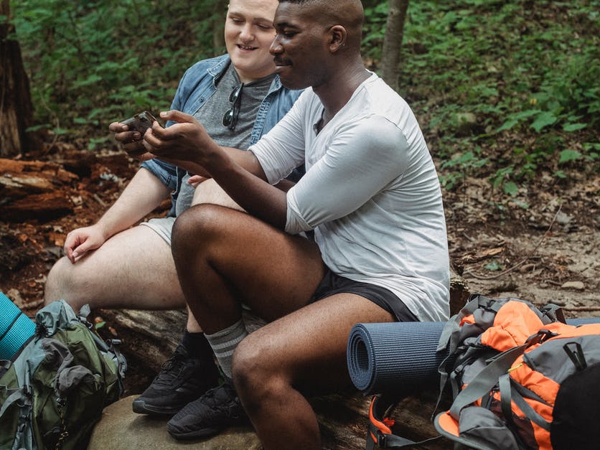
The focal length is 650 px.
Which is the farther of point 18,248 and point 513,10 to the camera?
point 513,10

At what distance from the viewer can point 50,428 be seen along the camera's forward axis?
8.49 ft

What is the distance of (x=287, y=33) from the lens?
2.38m

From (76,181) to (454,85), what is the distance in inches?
155

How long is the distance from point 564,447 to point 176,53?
7.46 meters

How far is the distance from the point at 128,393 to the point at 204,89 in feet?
5.39

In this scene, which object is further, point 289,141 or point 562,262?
point 562,262

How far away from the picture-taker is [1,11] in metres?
6.01

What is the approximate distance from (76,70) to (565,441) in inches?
312

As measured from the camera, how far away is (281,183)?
2891mm

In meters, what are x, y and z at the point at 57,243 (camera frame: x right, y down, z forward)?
(-1.84, 0.14, 5.02)

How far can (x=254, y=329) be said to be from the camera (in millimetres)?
2635

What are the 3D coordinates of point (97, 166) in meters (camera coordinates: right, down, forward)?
(-1.84, -0.53, 5.98)

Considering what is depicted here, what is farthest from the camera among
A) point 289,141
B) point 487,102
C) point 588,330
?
point 487,102

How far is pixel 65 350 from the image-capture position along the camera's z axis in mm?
2689

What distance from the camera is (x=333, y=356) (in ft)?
7.24

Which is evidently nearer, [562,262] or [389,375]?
[389,375]

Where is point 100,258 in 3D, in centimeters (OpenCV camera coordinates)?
(-94, 16, 310)

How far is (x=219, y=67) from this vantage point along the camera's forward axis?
129 inches

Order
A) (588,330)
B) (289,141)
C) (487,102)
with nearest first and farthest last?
(588,330)
(289,141)
(487,102)

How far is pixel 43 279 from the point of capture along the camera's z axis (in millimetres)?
4734

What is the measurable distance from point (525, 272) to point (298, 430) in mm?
2855

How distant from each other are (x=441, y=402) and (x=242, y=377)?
686 millimetres
